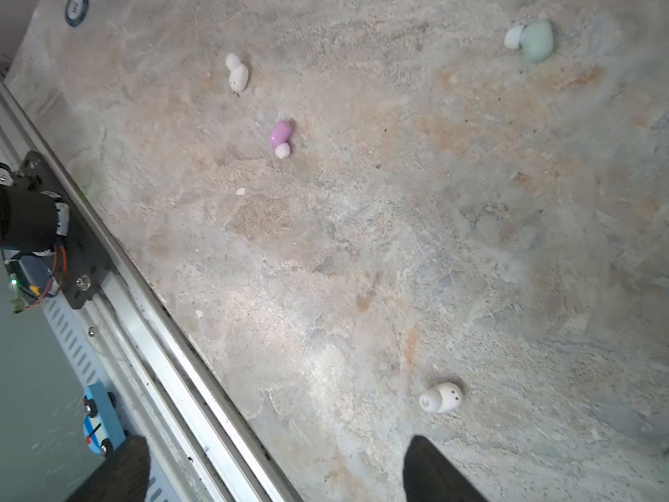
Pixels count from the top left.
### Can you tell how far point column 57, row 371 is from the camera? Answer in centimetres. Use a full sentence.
The depth of point column 57, row 371 is 33.6 cm.

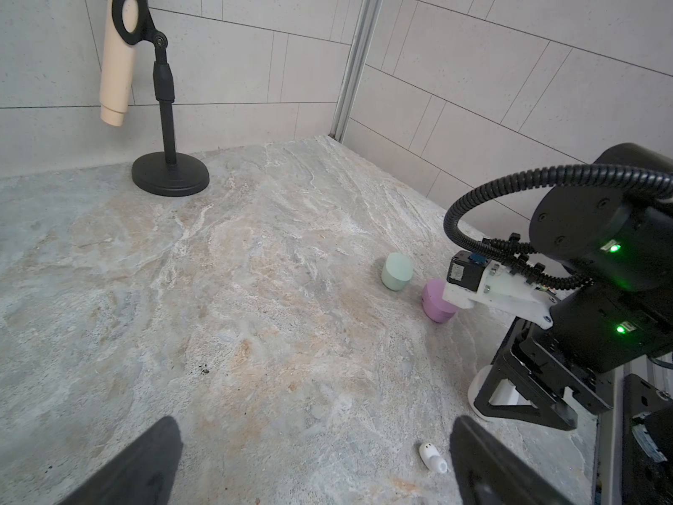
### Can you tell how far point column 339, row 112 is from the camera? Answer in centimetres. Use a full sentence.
The depth of point column 339, row 112 is 82.2 cm.

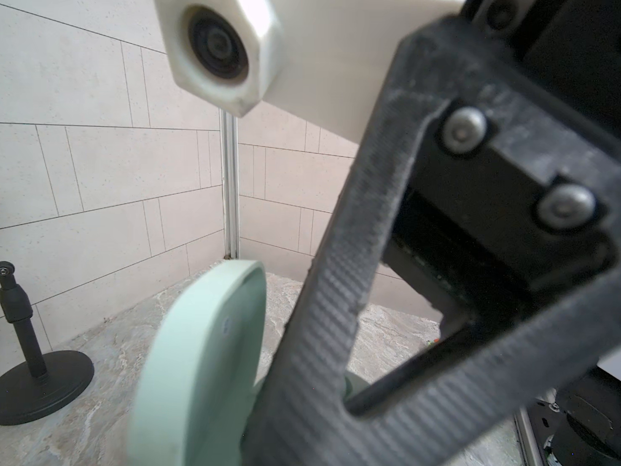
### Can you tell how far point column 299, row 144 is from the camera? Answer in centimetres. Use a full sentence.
The depth of point column 299, row 144 is 72.2 cm.

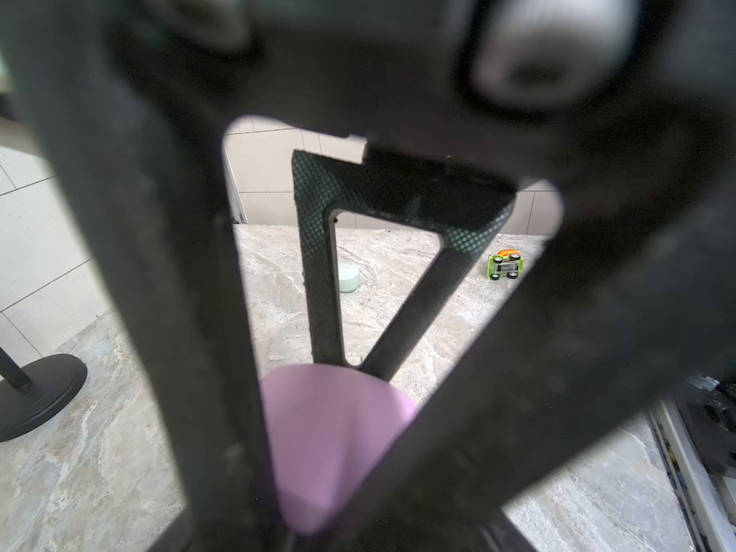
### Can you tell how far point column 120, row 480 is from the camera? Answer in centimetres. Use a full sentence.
The depth of point column 120, row 480 is 27.4 cm.

